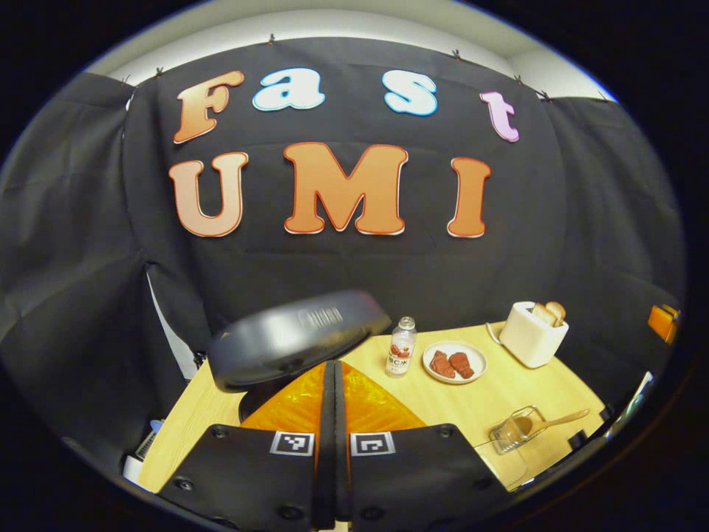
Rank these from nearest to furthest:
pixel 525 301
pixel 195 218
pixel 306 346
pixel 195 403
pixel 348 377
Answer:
1. pixel 348 377
2. pixel 306 346
3. pixel 195 403
4. pixel 195 218
5. pixel 525 301

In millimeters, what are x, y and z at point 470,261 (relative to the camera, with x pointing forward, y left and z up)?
(742, -399, 17)

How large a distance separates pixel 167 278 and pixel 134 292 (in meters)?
0.181

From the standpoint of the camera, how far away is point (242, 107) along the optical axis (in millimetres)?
531

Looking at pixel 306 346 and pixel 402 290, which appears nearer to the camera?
pixel 306 346

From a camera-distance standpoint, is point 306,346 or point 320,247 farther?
point 320,247

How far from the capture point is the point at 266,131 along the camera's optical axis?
0.570m

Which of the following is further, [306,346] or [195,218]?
[195,218]

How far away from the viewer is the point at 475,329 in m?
0.803

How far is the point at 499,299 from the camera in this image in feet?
2.624

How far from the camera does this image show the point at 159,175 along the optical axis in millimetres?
608

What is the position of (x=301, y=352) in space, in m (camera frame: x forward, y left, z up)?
(0.158, 0.037, -0.072)

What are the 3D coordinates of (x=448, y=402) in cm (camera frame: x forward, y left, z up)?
(45.9, -24.4, -37.7)

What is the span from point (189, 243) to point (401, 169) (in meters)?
0.791

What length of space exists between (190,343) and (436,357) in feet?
3.525

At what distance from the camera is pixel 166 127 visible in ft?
1.676

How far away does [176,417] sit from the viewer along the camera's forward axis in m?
0.321

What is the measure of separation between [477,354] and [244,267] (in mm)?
820

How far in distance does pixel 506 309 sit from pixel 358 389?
3.134 feet

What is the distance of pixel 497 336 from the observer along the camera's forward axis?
28.72 inches

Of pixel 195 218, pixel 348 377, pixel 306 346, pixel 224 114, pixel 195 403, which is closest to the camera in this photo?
pixel 348 377

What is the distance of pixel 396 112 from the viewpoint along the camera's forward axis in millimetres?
579

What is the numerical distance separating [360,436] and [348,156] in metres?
0.694
